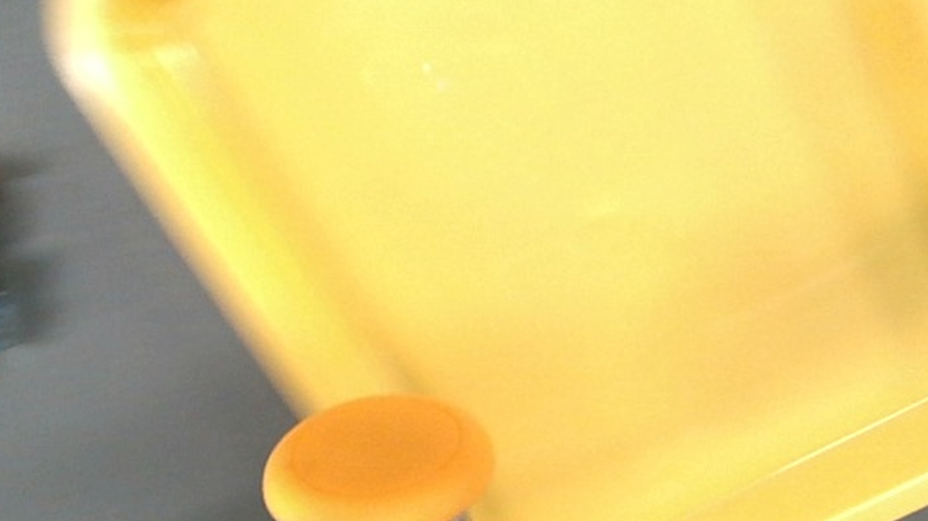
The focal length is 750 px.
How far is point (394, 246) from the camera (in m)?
0.296
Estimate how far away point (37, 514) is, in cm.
33.7
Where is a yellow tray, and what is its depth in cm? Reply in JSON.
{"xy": [624, 153], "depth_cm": 28.4}
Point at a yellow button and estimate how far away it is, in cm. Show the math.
Pixel: (371, 473)
Edge pixels: (265, 500), (489, 444)
Size in the image = sqrt((489 - 265)^2 + (500 - 444)^2) = 231 px
Real size ≈ 3.9 cm
Distance from the camera = focal length * real size / size in the image = 750 * 3.9 / 231 = 12.7 cm
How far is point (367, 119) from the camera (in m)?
0.281
